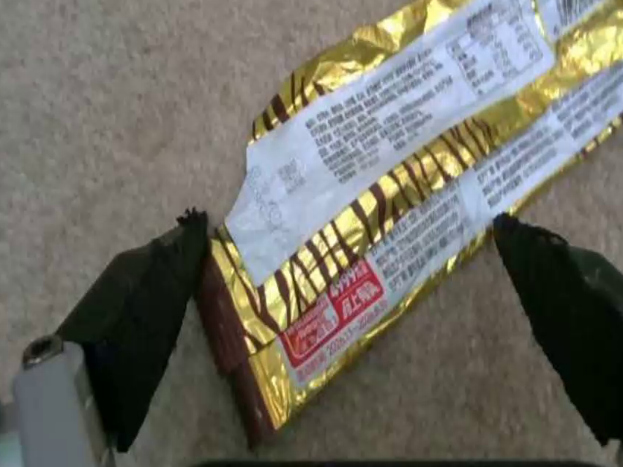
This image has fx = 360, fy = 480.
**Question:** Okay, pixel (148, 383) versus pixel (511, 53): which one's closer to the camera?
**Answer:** pixel (148, 383)

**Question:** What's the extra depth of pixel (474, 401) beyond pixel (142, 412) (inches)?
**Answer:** 1.2

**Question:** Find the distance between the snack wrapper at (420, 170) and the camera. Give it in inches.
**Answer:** 4.8

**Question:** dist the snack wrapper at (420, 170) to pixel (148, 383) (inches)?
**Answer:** 3.7

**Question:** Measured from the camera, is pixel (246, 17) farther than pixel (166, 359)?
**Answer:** Yep

